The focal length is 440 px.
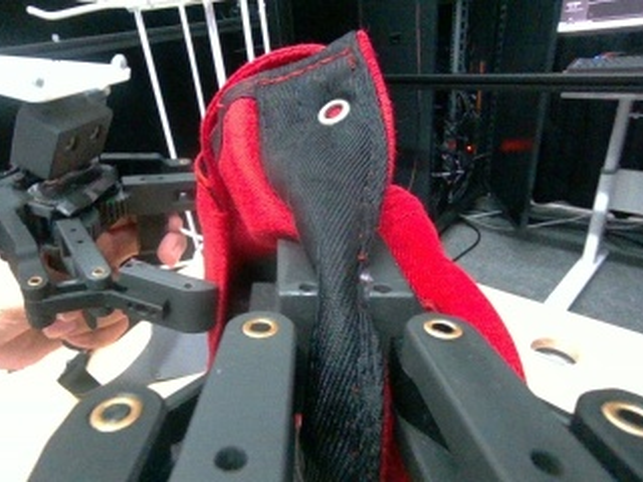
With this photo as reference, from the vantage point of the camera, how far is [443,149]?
1.97 m

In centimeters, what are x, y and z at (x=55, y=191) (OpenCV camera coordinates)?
(-13.2, -2.4, 20.4)

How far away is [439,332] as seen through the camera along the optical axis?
0.07m

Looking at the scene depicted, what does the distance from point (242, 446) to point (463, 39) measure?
2.23 metres

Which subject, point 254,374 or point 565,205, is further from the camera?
point 565,205

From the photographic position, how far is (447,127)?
1.96 meters

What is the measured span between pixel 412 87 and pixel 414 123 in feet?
1.34

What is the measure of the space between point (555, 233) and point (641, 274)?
379 mm

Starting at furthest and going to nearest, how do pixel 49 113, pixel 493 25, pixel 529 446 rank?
pixel 493 25
pixel 49 113
pixel 529 446

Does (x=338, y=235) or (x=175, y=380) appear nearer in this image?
(x=338, y=235)

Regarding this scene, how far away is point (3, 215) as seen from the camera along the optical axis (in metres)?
0.18

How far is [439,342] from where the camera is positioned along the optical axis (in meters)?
0.07

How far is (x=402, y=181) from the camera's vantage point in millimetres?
1858

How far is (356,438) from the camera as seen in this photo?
0.08 meters

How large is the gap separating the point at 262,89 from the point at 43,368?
1.948ft

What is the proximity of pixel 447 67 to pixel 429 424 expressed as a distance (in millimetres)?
2139

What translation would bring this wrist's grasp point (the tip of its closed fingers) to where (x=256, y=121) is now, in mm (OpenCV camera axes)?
(-17, -39, 5)

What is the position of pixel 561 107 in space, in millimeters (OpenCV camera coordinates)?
(1026, -575, 1964)

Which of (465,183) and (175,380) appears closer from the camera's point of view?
(175,380)

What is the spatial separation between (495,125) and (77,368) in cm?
203.5

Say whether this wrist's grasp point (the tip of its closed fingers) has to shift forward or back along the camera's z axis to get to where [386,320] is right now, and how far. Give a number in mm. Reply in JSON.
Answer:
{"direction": "back", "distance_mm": 31}

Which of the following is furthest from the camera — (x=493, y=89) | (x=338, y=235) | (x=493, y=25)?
(x=493, y=25)

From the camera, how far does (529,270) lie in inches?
70.14

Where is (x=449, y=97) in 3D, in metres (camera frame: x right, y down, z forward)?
(0.542, -0.617, 1.923)

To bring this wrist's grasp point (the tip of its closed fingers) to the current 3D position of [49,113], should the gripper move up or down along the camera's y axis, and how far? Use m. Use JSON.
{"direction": "up", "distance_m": 0.067}

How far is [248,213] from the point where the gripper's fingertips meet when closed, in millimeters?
23

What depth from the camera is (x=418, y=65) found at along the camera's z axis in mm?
1566
